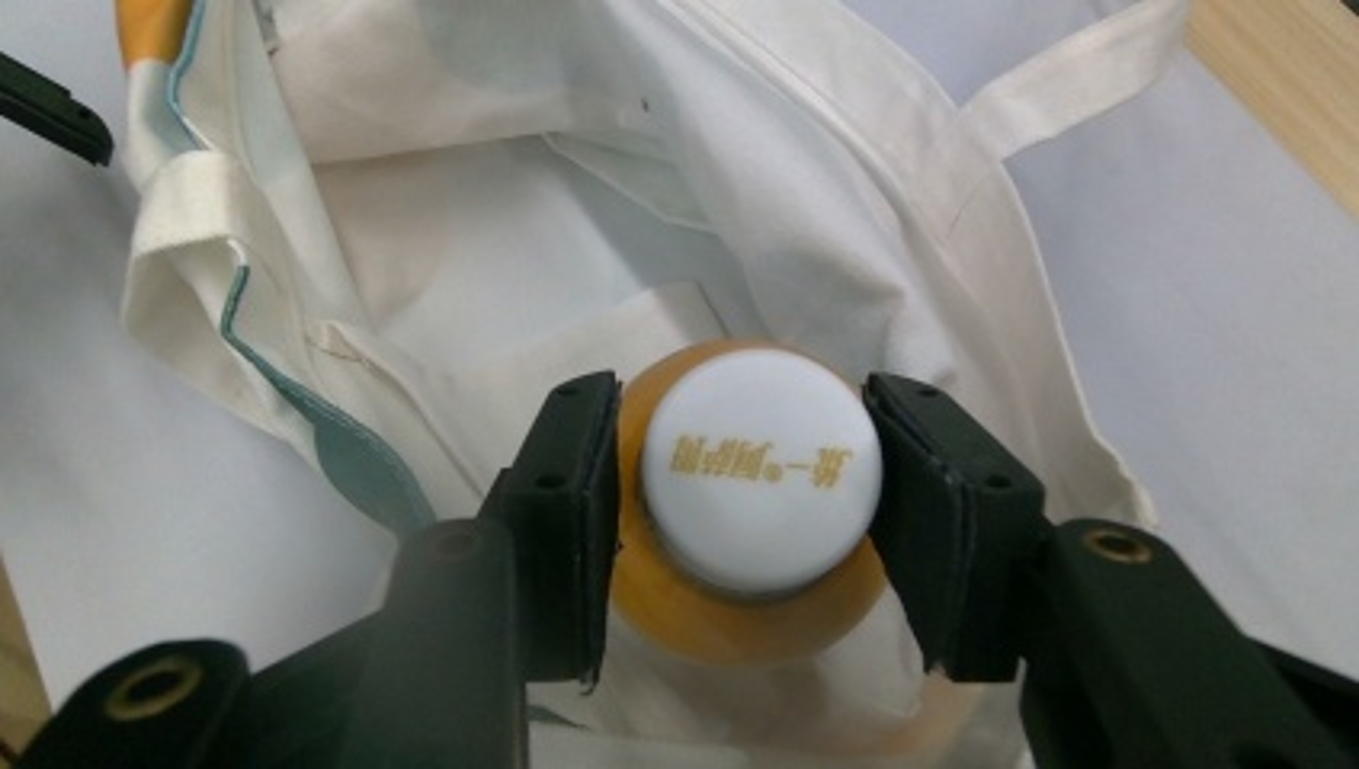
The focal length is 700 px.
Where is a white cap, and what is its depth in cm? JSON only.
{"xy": [761, 456], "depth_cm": 8.8}
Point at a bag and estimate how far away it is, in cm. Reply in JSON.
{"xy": [488, 197], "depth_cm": 27.4}
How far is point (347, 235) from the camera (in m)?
0.262
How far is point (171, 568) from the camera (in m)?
0.249
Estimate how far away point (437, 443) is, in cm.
17.7
